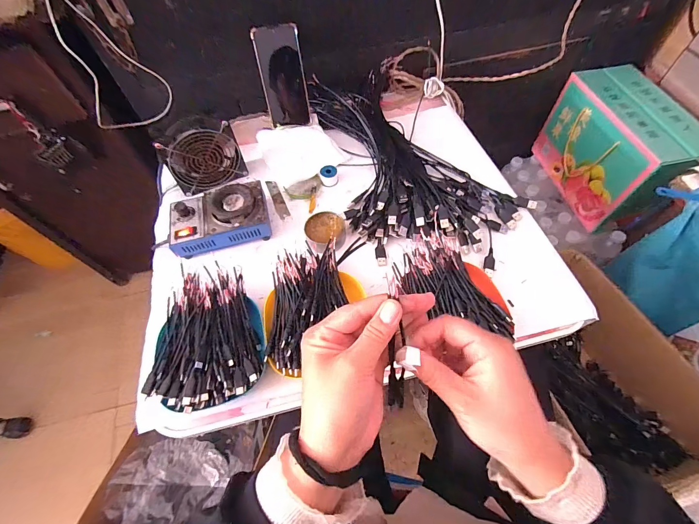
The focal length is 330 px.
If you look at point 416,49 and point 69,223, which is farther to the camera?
point 69,223

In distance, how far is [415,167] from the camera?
0.564 m

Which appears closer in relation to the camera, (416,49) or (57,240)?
(416,49)

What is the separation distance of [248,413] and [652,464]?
0.692m

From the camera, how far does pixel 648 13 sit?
0.721 meters

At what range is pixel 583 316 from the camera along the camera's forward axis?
449 millimetres

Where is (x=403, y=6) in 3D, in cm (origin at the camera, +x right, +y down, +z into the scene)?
(10.0, -47.9, 62.5)

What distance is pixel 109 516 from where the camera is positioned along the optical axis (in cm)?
59.3

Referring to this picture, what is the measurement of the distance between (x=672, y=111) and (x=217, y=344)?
0.991 metres

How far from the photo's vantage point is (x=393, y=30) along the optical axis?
2.116 ft

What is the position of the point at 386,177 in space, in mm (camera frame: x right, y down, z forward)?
(63, -145, 572)

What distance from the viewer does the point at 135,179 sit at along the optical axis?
2.480 ft

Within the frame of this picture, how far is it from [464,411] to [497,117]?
0.837m

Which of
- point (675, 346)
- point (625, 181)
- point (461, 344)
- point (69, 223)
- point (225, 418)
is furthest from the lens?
point (69, 223)

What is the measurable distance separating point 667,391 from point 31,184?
1410 mm

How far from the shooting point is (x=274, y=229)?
550 millimetres

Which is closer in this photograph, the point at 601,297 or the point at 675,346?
the point at 675,346

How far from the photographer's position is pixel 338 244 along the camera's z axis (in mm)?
523

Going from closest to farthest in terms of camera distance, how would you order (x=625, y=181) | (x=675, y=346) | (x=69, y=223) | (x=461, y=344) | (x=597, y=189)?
(x=461, y=344), (x=675, y=346), (x=625, y=181), (x=597, y=189), (x=69, y=223)

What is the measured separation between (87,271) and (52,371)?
0.979ft

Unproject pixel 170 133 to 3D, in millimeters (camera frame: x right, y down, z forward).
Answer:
(-274, -196, 511)

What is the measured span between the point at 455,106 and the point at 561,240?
449mm

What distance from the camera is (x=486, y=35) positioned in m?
0.678
